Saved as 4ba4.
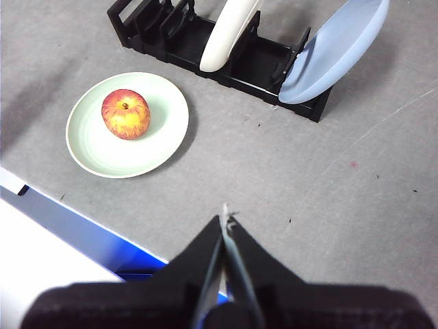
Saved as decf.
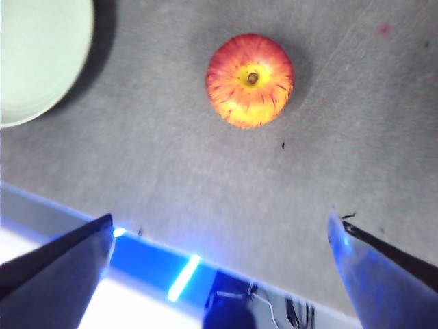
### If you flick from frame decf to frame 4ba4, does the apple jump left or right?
left

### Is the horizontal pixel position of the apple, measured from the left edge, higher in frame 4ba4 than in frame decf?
no

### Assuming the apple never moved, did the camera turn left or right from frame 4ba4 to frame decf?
left

